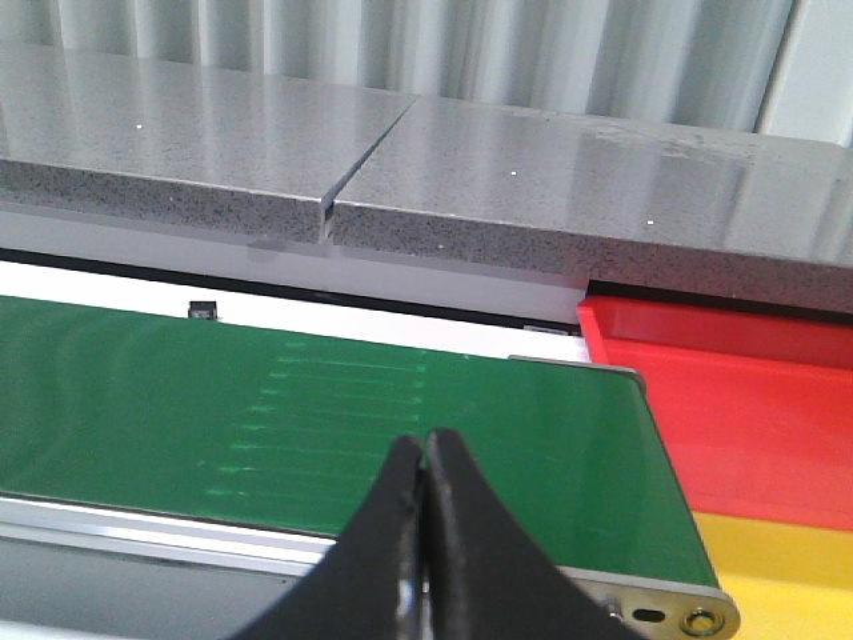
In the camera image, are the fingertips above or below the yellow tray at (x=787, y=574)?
In the camera image, the fingertips are above the yellow tray at (x=787, y=574).
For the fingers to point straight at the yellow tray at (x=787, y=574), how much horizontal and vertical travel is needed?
About 18.1 cm right and 17.5 cm down.
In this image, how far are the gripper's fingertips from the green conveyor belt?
My estimate: 23.4 cm.
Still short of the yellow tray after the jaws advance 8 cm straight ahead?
Yes.
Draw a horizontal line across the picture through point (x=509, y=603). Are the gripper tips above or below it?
In the picture, the gripper tips are above point (x=509, y=603).
